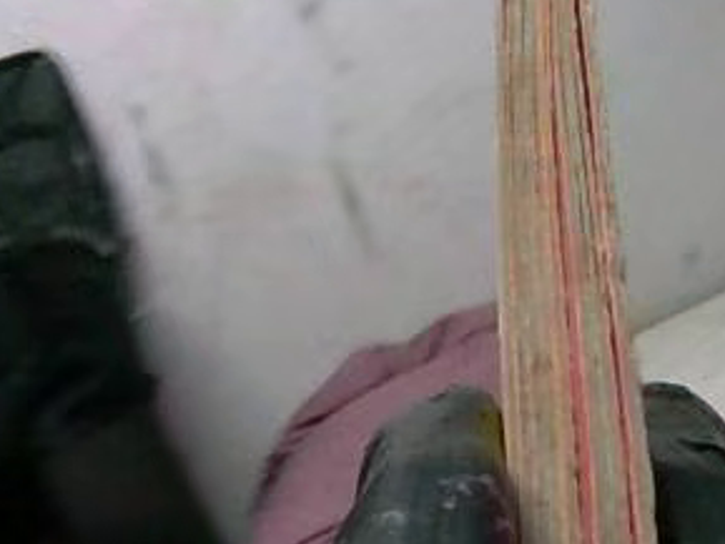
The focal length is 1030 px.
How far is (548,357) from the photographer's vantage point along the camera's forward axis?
0.265 ft

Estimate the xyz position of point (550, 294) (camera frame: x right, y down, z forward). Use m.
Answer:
(0.016, 0.002, 0.085)

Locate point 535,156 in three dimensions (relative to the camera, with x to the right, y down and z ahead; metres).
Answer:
(0.016, -0.011, 0.095)

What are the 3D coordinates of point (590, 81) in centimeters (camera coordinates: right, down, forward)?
(2.2, -1.8, 9.8)

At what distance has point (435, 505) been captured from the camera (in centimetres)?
6.8

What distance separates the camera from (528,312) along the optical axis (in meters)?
0.09

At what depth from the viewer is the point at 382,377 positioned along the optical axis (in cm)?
137.3

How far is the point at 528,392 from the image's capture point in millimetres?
81

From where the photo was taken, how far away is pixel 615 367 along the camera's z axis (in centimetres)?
7.7

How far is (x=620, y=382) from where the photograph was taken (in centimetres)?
7.6

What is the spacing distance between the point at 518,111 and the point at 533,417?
1.39 inches

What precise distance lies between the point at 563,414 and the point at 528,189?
1.04 inches

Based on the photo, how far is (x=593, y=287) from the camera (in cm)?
8.2

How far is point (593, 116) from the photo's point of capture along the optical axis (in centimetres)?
9.5
